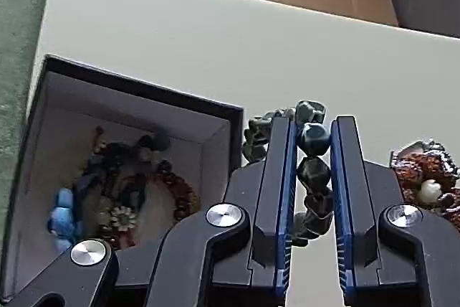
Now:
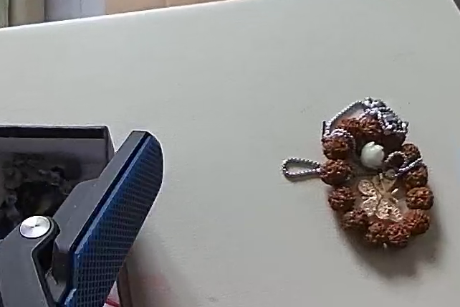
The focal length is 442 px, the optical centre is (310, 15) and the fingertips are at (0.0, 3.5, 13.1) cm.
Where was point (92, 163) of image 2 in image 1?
[187, 141]
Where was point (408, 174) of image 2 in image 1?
[455, 215]
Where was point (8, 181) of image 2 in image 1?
[97, 139]
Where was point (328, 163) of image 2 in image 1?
[401, 190]
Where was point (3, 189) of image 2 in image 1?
[90, 146]
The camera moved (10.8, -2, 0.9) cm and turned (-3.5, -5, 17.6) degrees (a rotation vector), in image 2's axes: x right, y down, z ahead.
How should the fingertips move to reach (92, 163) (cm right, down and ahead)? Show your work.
In image 1: (187, 141)
Lens distortion: too large to triangulate
Depth by eye ≈ 24.5 cm
Right of the camera ≈ -13.8 cm
Down from the camera ≈ 9.4 cm
Offset = (right, down, depth) − fingertips = (-13.8, 9.4, 24.5) − (0.0, 3.5, 13.1) = (-13.8, 5.9, 11.4) cm
Would the fingertips close on that exact spot? no
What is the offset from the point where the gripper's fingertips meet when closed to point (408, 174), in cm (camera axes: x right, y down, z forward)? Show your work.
In image 1: (455, 215)
Lens distortion: too large to triangulate
Depth by eye ≈ 29.4 cm
Right of the camera ≈ 7.0 cm
Down from the camera ≈ 11.3 cm
Offset = (right, down, depth) − fingertips = (7.0, 11.3, 29.4) − (0.0, 3.5, 13.1) = (7.0, 7.8, 16.3) cm
Would the fingertips close on that exact spot? no
